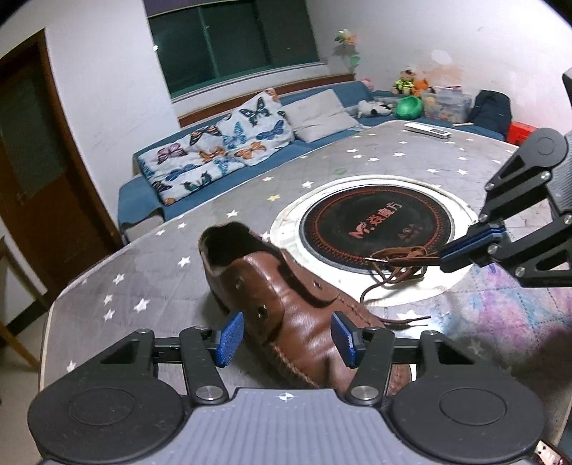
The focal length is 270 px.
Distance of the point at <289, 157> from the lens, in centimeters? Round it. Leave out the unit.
174
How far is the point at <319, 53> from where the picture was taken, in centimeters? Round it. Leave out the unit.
274
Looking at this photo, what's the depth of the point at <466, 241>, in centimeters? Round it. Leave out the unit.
16
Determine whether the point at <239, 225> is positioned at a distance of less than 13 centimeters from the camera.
No
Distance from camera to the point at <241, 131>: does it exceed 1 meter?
Yes
